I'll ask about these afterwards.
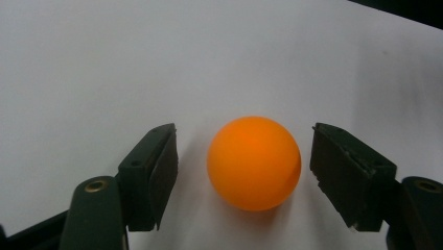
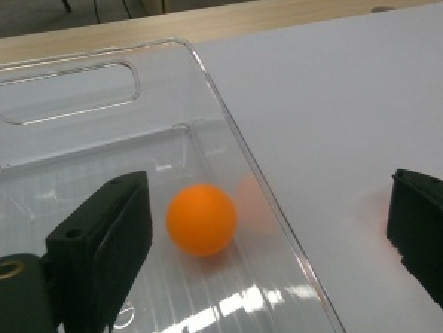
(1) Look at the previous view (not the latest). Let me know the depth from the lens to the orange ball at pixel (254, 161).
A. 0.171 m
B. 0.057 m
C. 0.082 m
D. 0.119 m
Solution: C
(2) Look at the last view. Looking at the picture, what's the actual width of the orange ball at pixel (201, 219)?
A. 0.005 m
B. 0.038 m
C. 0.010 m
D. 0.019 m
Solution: B
